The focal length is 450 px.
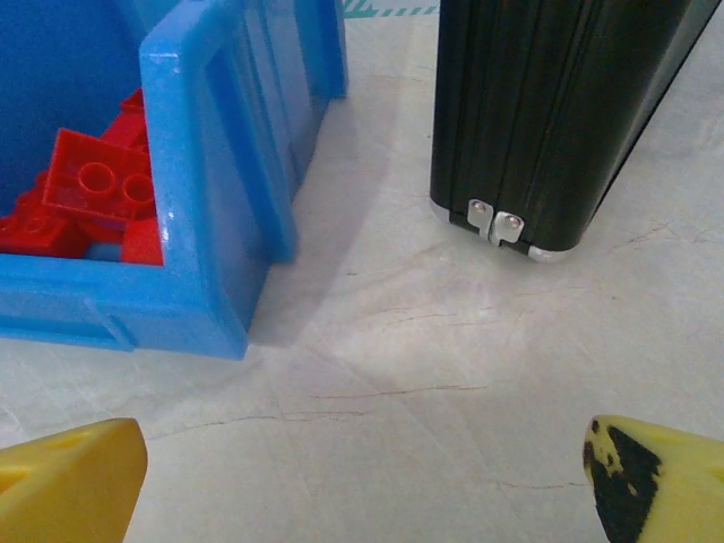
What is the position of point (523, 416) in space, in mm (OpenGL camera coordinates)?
(58, -50, -154)

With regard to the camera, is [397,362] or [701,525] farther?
[397,362]

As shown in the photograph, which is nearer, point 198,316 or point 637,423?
point 637,423

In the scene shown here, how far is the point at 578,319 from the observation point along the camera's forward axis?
175 mm

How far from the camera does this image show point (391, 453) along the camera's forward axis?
151mm

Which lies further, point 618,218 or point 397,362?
point 618,218

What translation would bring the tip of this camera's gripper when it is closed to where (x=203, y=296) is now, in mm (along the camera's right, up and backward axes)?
(-45, 28, -32)

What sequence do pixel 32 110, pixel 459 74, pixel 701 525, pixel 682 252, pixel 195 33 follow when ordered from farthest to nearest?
pixel 32 110 > pixel 682 252 > pixel 459 74 > pixel 195 33 > pixel 701 525

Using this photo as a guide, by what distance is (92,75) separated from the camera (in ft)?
0.836

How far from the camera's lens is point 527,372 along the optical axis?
164mm

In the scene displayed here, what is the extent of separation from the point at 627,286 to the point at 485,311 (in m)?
0.060

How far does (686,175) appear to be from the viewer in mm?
219

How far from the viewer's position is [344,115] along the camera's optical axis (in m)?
0.274

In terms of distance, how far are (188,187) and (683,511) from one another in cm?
11.8

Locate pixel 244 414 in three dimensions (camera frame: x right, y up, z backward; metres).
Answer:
(-0.041, -0.052, -0.163)

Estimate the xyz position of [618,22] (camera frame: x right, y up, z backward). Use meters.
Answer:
(0.063, 0.061, -0.106)

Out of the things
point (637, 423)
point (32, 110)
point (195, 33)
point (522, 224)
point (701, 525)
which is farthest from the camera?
point (32, 110)

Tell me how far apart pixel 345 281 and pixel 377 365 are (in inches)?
1.70

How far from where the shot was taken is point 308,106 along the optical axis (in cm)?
23.3

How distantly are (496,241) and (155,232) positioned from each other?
0.139m

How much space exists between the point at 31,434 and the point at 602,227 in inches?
9.91

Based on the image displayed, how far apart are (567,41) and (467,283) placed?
10.0 cm

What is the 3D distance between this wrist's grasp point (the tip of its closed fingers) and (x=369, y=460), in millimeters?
64

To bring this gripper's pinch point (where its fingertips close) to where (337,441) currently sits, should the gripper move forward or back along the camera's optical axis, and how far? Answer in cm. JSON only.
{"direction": "forward", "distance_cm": 6.2}

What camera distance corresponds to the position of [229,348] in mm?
145

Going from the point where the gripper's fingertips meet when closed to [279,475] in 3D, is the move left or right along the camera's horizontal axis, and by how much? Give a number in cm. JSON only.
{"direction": "left", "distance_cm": 2.7}

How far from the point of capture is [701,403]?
5.97 inches
